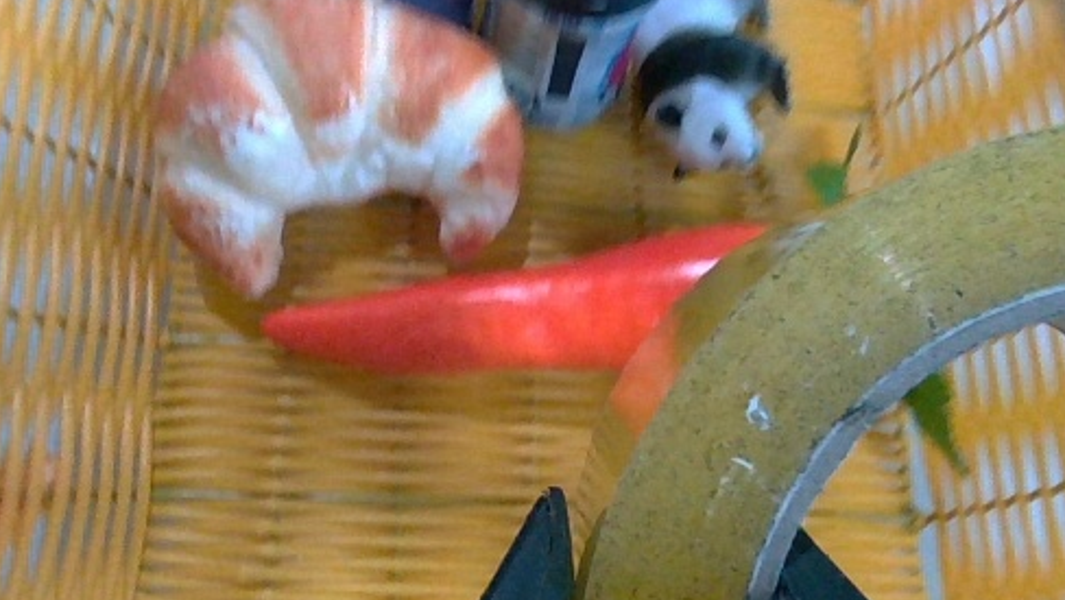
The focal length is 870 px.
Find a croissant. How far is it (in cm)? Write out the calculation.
Location: (341, 110)
Opposite edges: (155, 155), (507, 94)
Size in pixels = √((507 − 155)² + (155 − 94)²) = 357 px
True size ≈ 9.5 cm
Distance from the camera = focal length × true size ÷ size in pixels = 870 × 9.5 ÷ 357 = 23.2 cm
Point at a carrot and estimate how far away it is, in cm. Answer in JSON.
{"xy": [507, 306], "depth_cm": 23.6}
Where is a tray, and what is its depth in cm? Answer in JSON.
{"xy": [25, 568], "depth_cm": 20.1}
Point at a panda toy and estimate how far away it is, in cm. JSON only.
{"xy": [712, 90], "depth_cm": 25.3}
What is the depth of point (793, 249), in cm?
8.0
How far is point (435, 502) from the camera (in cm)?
24.5
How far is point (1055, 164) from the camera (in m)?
0.079
